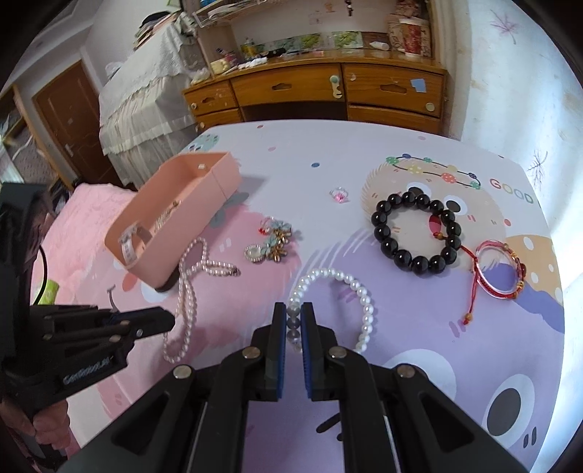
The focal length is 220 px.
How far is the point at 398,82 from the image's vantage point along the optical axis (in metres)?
0.489

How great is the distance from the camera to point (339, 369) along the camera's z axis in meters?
0.072

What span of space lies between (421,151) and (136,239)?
41.4 cm

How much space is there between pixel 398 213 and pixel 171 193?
309 mm

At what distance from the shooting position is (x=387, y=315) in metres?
0.147

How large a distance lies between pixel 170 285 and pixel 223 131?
0.357 m

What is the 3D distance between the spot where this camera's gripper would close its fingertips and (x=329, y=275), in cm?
5.5

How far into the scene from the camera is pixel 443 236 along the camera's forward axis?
0.168m

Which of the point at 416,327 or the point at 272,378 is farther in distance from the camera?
the point at 416,327

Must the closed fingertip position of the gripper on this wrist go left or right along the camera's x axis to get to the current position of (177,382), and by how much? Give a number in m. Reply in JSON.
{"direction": "left", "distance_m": 0.040}

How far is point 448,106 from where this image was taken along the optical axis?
45.2 centimetres

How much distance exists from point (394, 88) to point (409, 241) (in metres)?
0.652

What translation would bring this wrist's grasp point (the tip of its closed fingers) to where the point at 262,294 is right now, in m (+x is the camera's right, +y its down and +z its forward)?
(-0.026, -0.001, 0.051)

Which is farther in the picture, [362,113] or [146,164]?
[146,164]

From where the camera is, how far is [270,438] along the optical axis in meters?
0.113

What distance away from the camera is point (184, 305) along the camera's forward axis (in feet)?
0.620

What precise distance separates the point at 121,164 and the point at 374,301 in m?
2.442

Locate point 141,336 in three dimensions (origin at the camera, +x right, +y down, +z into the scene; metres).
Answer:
(-0.109, 0.062, 0.124)

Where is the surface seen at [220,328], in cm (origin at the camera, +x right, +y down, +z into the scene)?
(-6.0, 6.4, 16.9)

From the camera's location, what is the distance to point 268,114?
0.875m

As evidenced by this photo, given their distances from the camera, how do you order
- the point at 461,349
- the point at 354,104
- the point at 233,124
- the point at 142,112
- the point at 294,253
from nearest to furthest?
the point at 461,349 < the point at 294,253 < the point at 233,124 < the point at 354,104 < the point at 142,112

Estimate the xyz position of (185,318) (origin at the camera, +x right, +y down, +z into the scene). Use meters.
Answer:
(-0.098, 0.062, 0.181)

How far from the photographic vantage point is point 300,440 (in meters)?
0.109

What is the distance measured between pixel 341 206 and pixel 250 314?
0.440 feet

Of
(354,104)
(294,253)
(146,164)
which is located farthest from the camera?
(146,164)

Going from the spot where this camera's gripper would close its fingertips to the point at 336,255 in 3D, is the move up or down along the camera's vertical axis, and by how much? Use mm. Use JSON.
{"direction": "up", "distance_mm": 33}

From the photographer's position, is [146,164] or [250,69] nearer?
[250,69]
